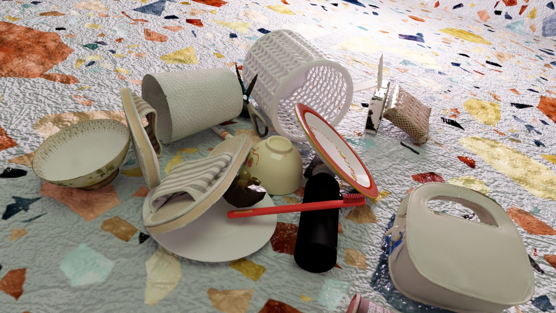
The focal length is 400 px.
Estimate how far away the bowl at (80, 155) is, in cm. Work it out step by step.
Opposite edges: (34, 155), (126, 154)
Real size ≈ 14.5 cm
Size in pixels = sqrt((126 - 34)^2 + (155 - 154)^2) = 92 px
Distance = focal length * real size / size in pixels = 400 * 14.5 / 92 = 63.0 cm
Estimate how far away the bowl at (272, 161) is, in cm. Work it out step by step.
Opposite edges: (242, 167), (303, 167)
Real size ≈ 11.2 cm
Size in pixels = 303 - 242 = 61 px
Distance = focal length * real size / size in pixels = 400 * 11.2 / 61 = 73.4 cm
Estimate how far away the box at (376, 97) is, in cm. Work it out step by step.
Opposite edges: (382, 55), (364, 129)
Real size ≈ 18.6 cm
Size in pixels = sqrt((382 - 364)^2 + (129 - 55)^2) = 76 px
Distance = focal length * real size / size in pixels = 400 * 18.6 / 76 = 97.9 cm
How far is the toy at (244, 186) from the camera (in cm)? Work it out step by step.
Opposite edges: (256, 178), (234, 206)
Real size ≈ 5.8 cm
Size in pixels = sqrt((256 - 234)^2 + (206 - 178)^2) = 36 px
Distance = focal length * real size / size in pixels = 400 * 5.8 / 36 = 64.4 cm
